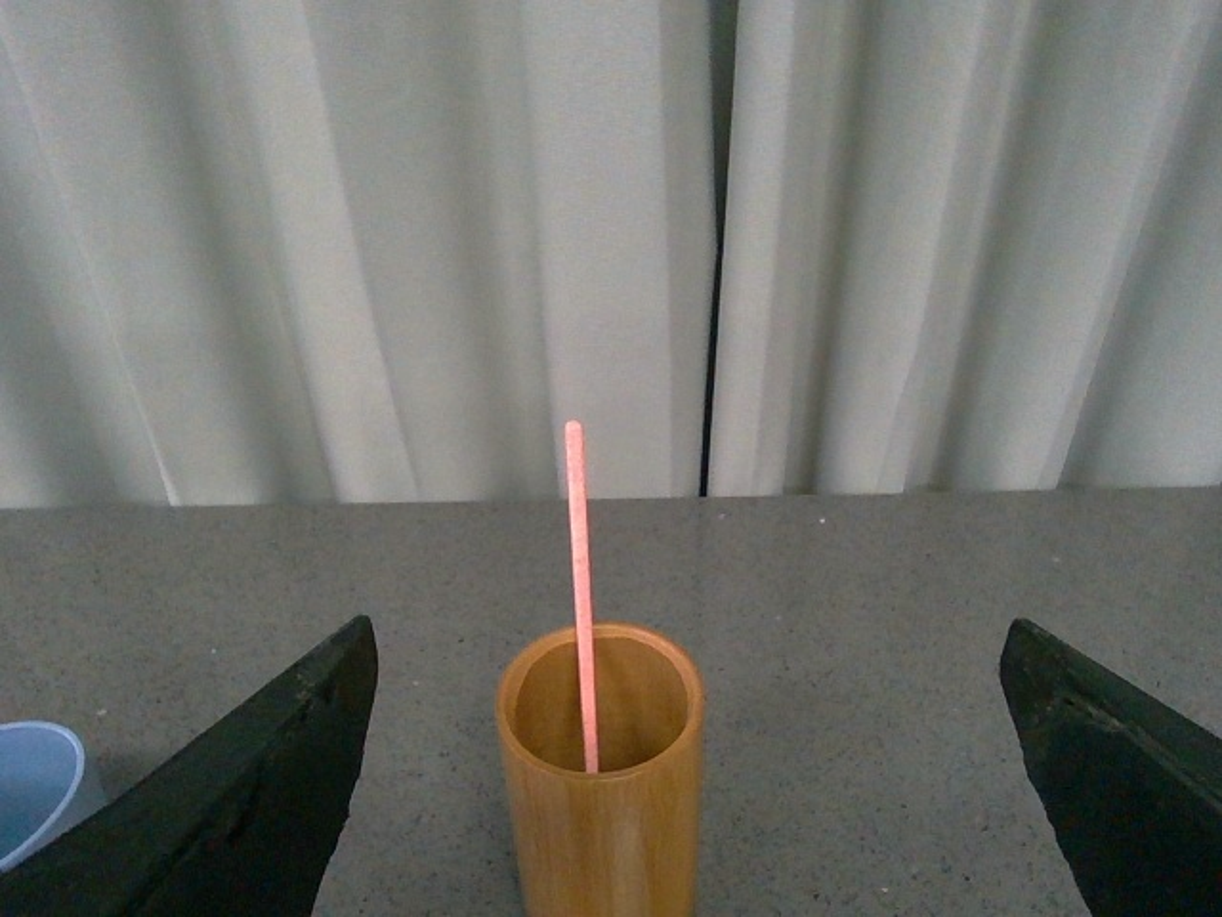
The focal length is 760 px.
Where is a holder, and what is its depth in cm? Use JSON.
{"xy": [602, 791], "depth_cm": 26.1}
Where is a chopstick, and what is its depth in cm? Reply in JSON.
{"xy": [577, 595], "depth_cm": 31.2}
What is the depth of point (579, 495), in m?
0.310
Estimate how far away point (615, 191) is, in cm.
52.0
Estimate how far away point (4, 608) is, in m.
0.546
